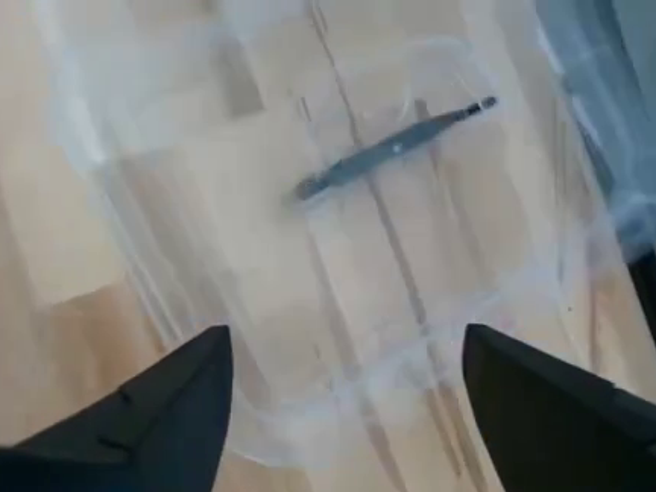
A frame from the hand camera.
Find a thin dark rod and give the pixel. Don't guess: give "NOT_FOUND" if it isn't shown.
(394,145)
